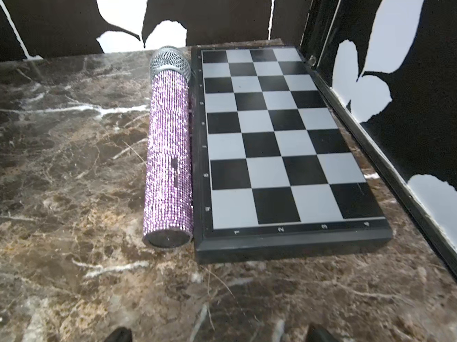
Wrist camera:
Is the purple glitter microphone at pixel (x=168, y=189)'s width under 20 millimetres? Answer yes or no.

no

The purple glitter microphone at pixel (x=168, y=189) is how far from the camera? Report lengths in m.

Roughly 0.176 metres.

